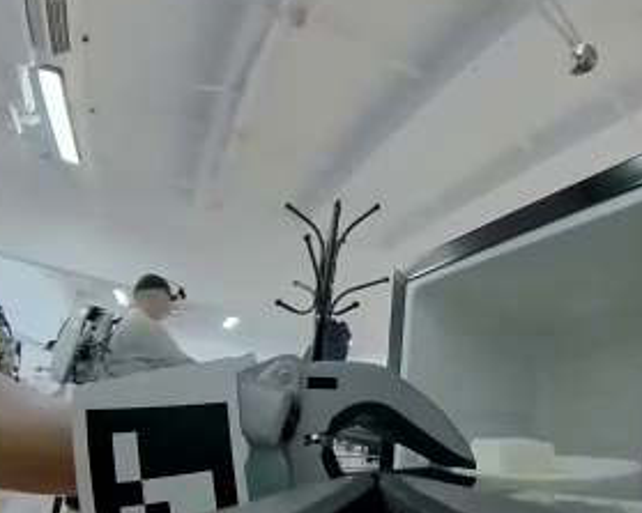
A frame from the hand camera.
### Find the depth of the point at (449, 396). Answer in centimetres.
33.3

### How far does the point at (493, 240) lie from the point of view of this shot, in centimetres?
25.9

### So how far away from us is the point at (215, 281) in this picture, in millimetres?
5806

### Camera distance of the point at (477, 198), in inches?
185.6

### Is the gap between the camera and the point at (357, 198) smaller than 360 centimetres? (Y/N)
N

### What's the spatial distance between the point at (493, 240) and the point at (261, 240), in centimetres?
585.3

